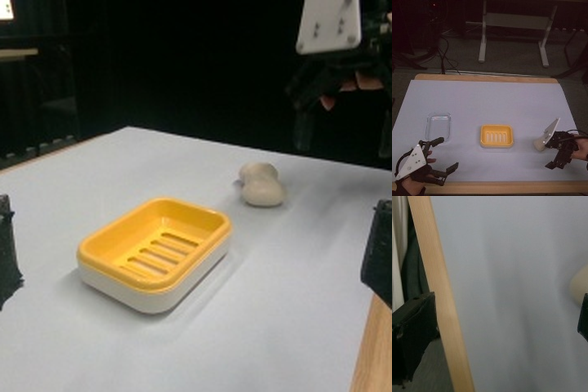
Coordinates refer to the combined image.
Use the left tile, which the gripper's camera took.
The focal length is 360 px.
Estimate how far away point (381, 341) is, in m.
0.249
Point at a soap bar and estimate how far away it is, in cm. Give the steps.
Position in the image: (261, 187)
Edge pixels: (240, 185), (283, 185)
Apparent span = 283 − 240 = 43 px
Actual span ≈ 5.0 cm
Depth = focal length × actual span / apparent span = 360 × 5.0 / 43 = 41.9 cm
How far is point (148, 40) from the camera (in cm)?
111.0
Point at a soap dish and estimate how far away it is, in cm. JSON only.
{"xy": [156, 248], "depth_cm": 34.1}
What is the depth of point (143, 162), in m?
0.584
